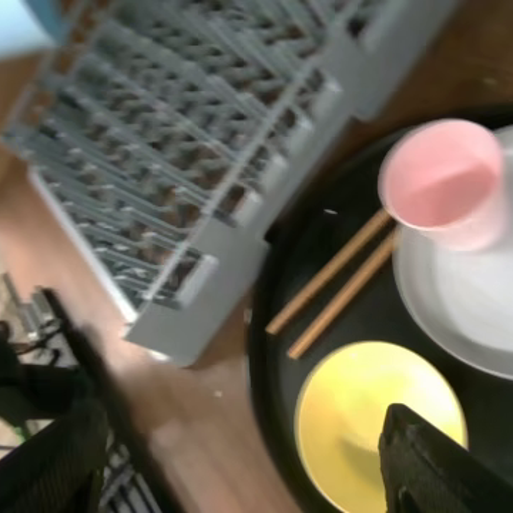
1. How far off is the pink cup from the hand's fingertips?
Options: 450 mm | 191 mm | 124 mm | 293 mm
293 mm
